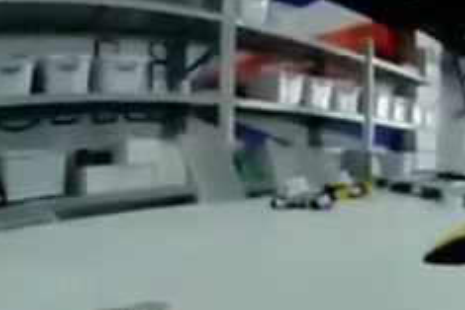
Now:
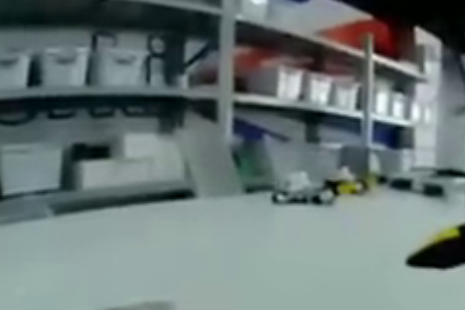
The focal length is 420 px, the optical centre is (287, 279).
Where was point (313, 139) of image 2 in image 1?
[315, 143]
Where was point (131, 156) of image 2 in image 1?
[134, 162]
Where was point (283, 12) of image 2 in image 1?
[283, 17]
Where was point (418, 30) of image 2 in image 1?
[419, 33]
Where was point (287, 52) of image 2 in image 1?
[288, 57]
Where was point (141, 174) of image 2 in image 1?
[144, 180]
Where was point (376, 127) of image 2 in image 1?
[378, 130]
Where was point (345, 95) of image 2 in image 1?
[346, 100]
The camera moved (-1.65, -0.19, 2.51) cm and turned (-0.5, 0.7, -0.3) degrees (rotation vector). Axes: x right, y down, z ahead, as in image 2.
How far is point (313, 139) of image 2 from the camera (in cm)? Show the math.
Match in image 1: (315, 143)
Lens distortion: too large to triangulate
Estimated depth ≈ 358.8 cm
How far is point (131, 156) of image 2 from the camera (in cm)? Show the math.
Match in image 1: (134, 162)
Lens distortion: too large to triangulate
Estimated depth ≈ 214.9 cm
